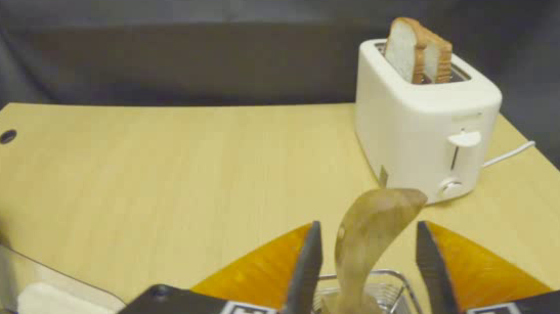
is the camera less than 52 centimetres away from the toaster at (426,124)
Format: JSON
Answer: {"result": true}
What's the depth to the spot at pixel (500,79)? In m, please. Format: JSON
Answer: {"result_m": 0.497}
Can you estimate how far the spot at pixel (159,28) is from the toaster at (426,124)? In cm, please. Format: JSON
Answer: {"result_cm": 47.5}
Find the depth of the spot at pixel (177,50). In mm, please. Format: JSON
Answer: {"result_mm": 545}
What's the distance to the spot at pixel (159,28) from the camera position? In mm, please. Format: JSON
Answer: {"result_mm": 515}
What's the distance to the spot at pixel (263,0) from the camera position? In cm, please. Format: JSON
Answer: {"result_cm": 45.4}
